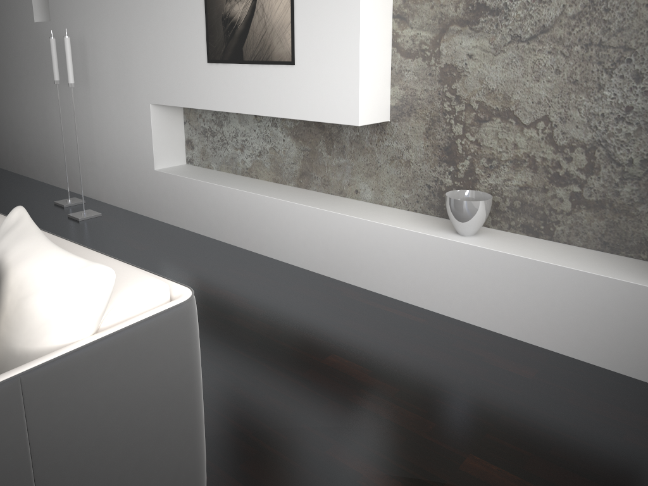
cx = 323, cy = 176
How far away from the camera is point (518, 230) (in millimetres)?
2670

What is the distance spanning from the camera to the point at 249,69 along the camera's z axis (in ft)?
10.7

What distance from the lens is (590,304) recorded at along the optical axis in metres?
2.23

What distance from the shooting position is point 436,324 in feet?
8.53

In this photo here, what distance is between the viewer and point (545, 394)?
2.07 meters

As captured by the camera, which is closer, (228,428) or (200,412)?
(200,412)

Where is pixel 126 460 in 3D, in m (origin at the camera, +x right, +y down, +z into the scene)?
(-0.45, 0.64, 1.26)

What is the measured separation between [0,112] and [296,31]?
4225mm

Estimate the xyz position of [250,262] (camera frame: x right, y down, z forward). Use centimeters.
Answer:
(-44, 52, 335)

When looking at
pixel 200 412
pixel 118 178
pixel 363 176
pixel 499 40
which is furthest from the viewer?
pixel 118 178

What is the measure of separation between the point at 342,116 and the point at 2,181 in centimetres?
411

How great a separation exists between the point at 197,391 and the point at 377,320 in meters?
1.36

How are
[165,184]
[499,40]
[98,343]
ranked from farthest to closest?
1. [165,184]
2. [499,40]
3. [98,343]

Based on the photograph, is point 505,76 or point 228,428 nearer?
point 228,428

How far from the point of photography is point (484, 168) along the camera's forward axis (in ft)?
8.95

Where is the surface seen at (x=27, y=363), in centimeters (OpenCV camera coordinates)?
(-57, 36, 108)

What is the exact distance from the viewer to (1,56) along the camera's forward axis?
5505 mm

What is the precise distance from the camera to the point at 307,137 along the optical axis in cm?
344

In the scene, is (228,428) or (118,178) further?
(118,178)

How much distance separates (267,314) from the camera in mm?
2700

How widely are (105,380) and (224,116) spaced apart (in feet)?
9.41

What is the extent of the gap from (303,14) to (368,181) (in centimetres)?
99

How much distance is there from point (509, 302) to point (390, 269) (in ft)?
2.06
